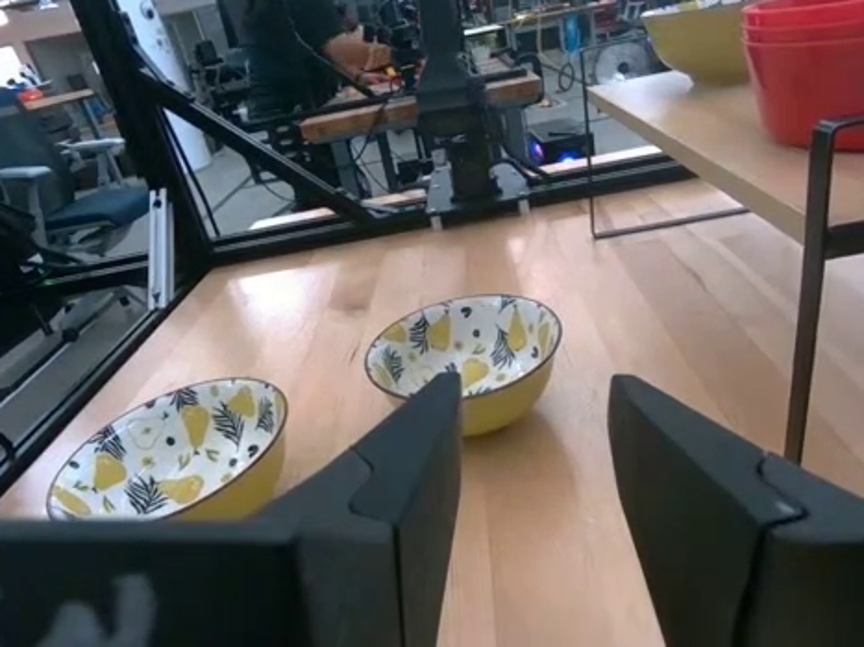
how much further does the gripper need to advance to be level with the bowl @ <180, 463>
8.4 in

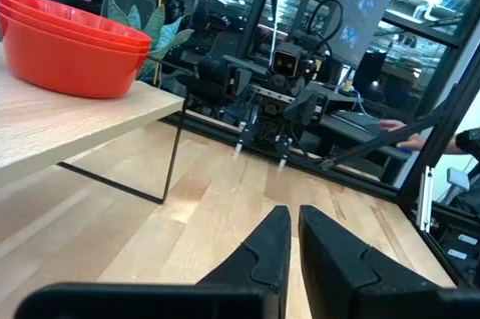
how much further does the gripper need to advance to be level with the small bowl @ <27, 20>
6.8 in

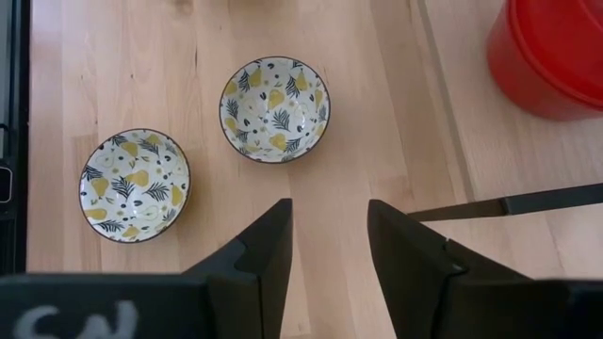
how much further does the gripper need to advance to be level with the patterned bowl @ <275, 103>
11.5 in

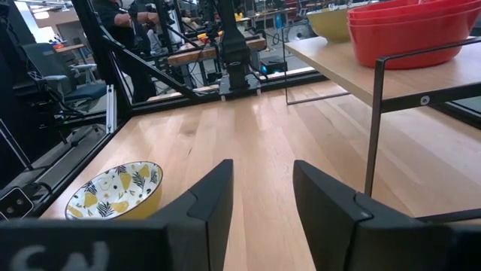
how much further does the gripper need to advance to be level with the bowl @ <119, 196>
8.4 in

